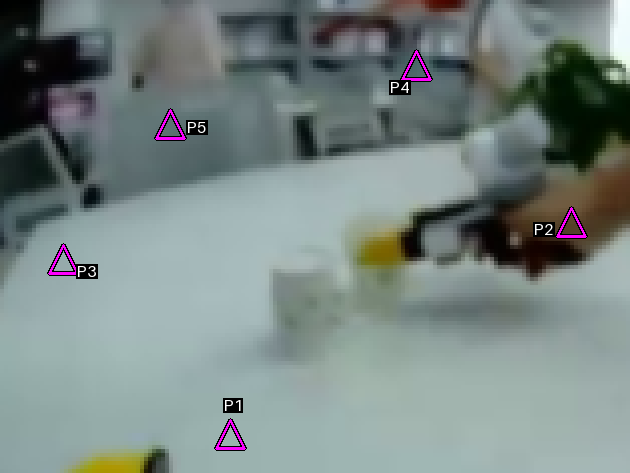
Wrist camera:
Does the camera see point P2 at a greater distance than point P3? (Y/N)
N

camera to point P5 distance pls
1044 millimeters

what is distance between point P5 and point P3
481 millimeters

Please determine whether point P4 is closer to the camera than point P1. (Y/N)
N

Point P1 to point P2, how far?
320 millimeters

